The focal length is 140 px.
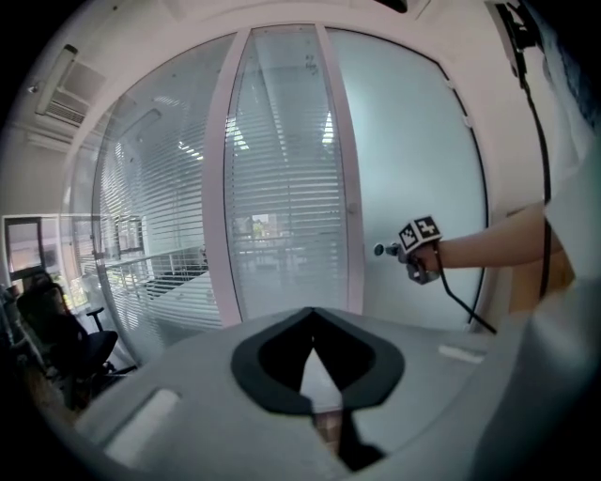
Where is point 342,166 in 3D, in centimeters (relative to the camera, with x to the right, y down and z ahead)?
(11.2, -21.6, 39.5)

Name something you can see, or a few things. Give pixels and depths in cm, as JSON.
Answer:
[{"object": "knob", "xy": [379, 249], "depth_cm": 43.4}]

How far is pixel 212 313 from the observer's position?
16.54 inches

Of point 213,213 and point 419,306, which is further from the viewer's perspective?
point 419,306

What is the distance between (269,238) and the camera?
1.351 feet

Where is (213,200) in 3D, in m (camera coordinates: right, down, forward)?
(-0.276, -0.112, 0.375)

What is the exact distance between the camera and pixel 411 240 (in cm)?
26.3

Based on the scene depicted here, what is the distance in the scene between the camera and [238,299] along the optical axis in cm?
41.3

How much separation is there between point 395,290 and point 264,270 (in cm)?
47.2

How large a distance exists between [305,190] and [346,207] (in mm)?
132

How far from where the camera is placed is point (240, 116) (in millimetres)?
363

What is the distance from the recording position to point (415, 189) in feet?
1.378

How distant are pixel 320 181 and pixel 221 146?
337 millimetres

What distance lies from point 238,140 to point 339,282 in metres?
0.556

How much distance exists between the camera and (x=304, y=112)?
372 millimetres

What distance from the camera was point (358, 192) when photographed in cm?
39.7

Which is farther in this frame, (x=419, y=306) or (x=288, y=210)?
(x=419, y=306)
